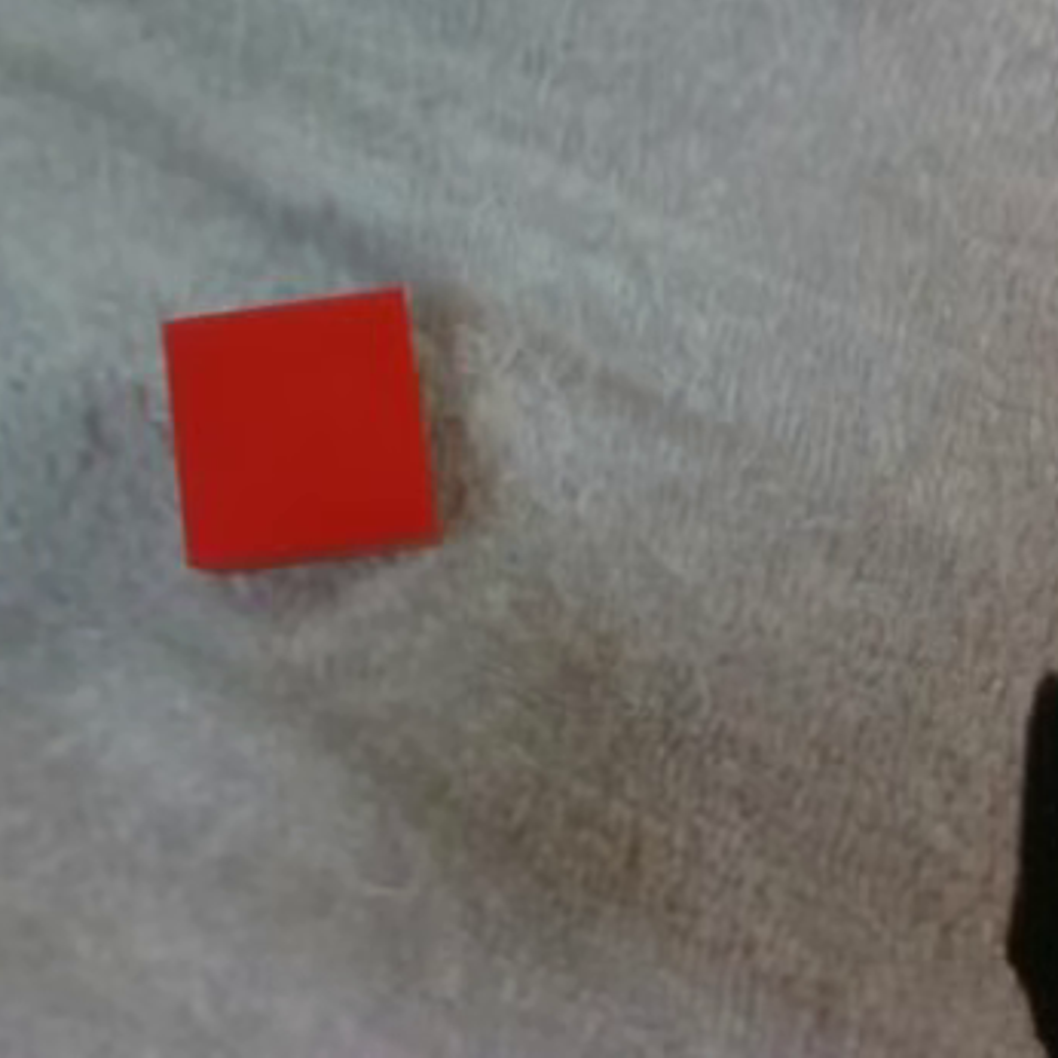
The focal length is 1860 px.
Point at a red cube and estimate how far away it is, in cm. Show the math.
Position in the image: (295, 399)
Edges: (279, 307), (316, 558)
Size in the image = sqrt((316 - 279)**2 + (558 - 307)**2) = 254 px
True size ~ 3.9 cm
Distance = focal length * true size / size in the image = 1860 * 3.9 / 254 = 28.6 cm
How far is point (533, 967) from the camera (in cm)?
30.0
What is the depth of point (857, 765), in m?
0.30
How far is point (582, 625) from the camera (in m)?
0.31
